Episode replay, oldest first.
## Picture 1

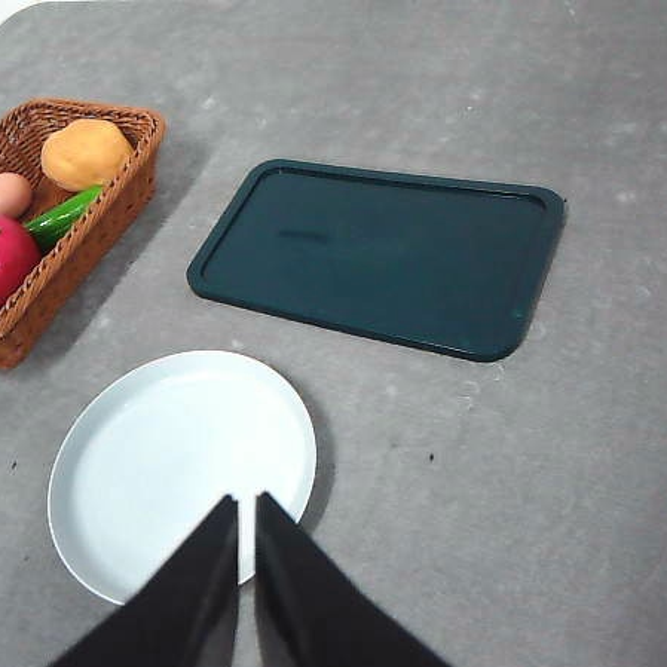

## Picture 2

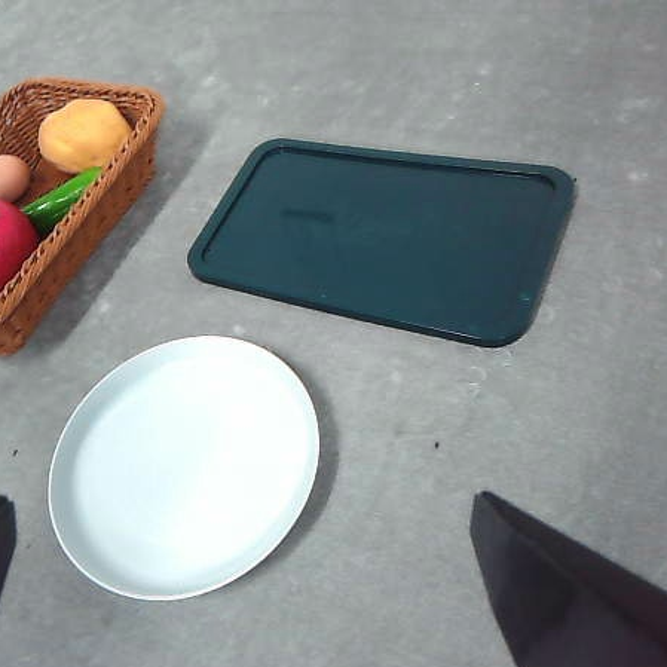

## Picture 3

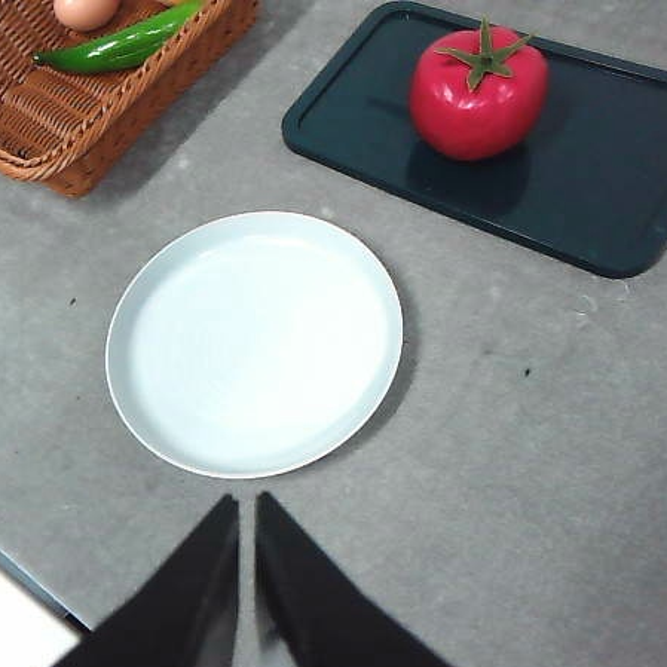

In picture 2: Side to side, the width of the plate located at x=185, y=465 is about 0.186 m.
